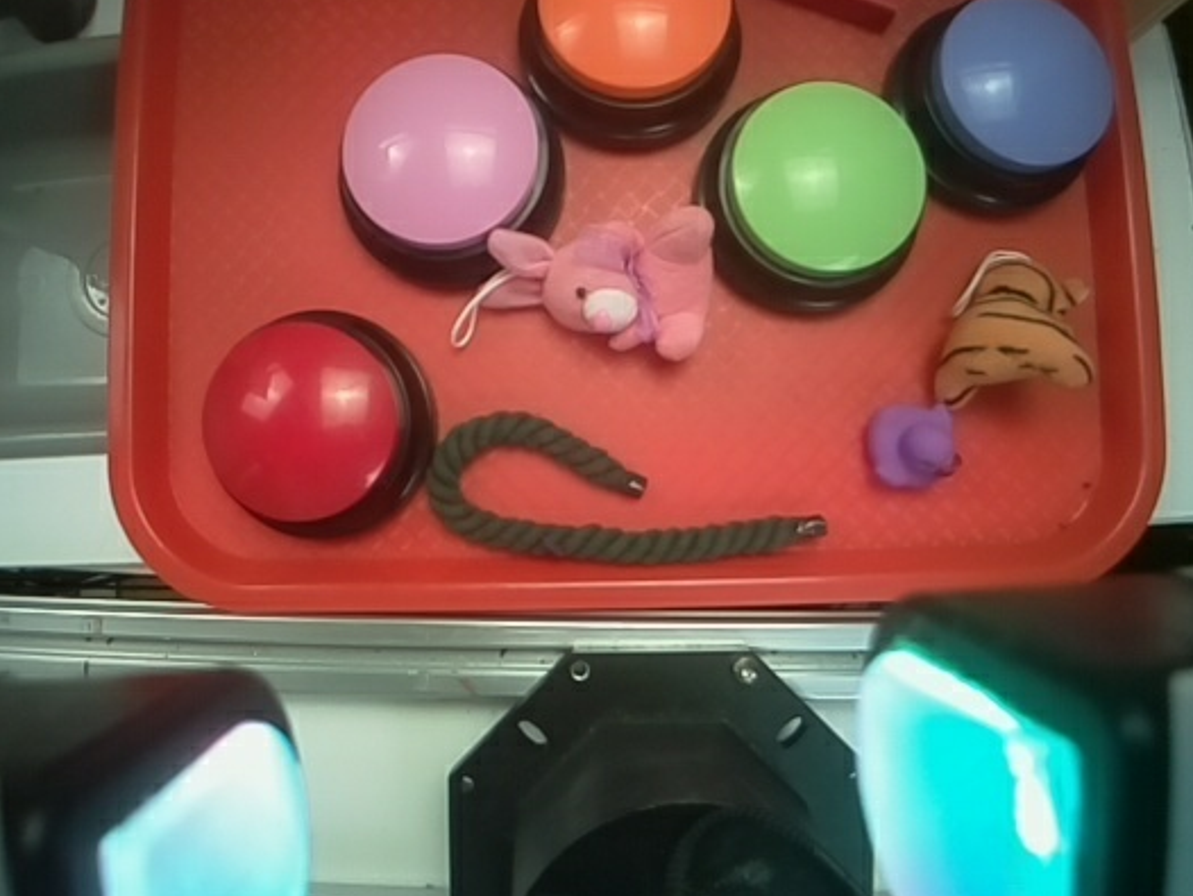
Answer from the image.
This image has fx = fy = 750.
Before I pick it up, is the pink button at 445,148 wider than 10 centimetres?
Options: Yes | No
No
Depth reading at the pink toy at 620,282?
Options: 26 centimetres | 45 centimetres
26 centimetres
